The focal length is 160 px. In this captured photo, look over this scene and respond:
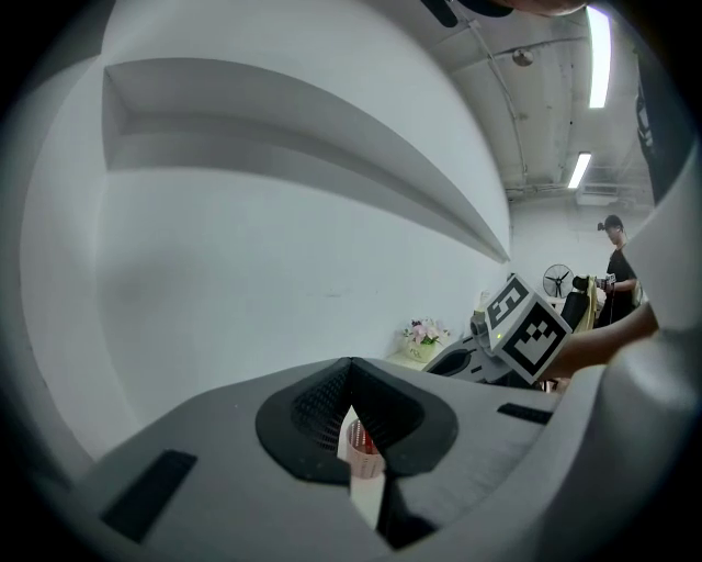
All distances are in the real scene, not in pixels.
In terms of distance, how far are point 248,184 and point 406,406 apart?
0.432 meters

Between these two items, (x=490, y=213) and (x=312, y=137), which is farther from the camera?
(x=490, y=213)

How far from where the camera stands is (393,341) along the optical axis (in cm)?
63.5

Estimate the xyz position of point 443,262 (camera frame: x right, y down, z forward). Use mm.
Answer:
(510, -84, 831)

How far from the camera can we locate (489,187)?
1.043 m

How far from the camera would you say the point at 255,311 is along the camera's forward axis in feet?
1.114

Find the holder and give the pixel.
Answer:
(362, 444)

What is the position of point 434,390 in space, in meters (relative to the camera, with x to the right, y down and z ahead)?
(0.040, 0.053, 0.065)

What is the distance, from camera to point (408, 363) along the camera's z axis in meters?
0.604

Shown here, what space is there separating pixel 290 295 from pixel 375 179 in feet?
1.487

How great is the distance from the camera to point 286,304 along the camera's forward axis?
0.382m

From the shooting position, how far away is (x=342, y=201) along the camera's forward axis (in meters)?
0.442

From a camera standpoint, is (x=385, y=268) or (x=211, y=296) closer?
(x=211, y=296)

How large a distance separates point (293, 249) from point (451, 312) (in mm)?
1030

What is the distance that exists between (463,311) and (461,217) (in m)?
0.705

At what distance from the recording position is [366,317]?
53.7 centimetres

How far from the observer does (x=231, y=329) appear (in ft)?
1.020
